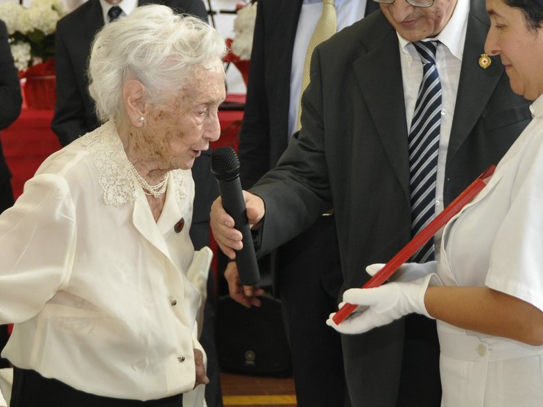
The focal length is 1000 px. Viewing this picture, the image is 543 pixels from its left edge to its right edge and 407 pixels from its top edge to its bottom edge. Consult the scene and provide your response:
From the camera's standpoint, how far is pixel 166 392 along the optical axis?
7.80 feet

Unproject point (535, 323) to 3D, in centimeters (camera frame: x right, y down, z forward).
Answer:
(46, 21, 174)

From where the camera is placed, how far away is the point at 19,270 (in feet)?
7.09

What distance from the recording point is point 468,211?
1.97 m

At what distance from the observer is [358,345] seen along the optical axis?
252 centimetres

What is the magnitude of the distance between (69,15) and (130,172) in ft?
6.37

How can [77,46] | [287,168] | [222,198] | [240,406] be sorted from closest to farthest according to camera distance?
[222,198]
[287,168]
[77,46]
[240,406]

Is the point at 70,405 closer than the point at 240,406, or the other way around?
the point at 70,405

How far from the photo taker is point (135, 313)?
230cm

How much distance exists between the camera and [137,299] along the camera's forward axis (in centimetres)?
232

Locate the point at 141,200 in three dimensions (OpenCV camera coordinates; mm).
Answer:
(-301, -9, 2333)

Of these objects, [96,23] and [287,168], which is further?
[96,23]

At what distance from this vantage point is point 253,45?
3346mm

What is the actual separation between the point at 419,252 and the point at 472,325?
67 cm

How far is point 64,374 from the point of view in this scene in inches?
90.6

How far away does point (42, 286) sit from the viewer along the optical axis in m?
2.19

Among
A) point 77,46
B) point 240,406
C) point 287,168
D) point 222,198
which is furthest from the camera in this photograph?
point 240,406

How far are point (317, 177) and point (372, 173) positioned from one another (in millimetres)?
227

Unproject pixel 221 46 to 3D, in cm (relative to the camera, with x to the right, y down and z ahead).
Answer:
(-12, -38, 244)

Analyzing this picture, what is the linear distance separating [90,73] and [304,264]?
889 millimetres

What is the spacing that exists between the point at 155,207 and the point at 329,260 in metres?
0.68

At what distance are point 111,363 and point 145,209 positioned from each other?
1.18 ft
